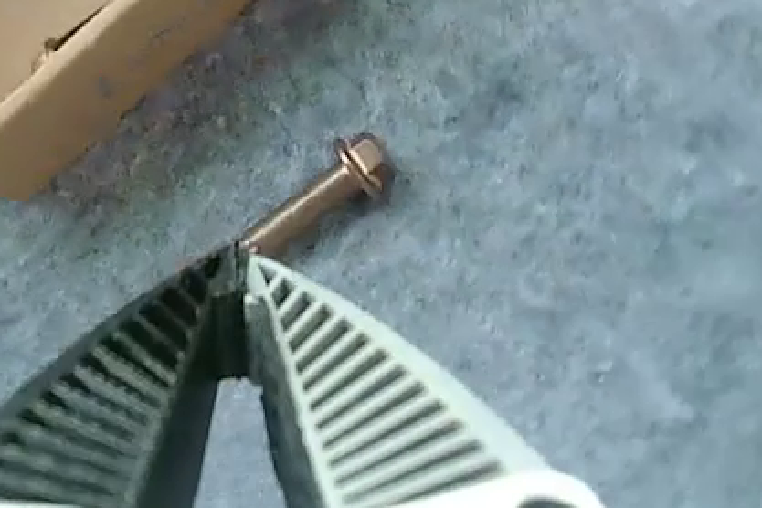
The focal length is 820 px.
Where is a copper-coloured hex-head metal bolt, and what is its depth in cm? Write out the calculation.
Pixel: (362, 170)
Edge pixels: (247, 230), (386, 153)
Apparent size = sqrt((386 - 247)^2 + (230 - 153)^2) = 159 px
Real size ≈ 4.5 cm
Depth = focal length * real size / apparent size = 820 * 4.5 / 159 = 23.2 cm
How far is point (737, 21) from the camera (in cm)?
21.5
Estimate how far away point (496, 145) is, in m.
0.224
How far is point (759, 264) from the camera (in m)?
0.206
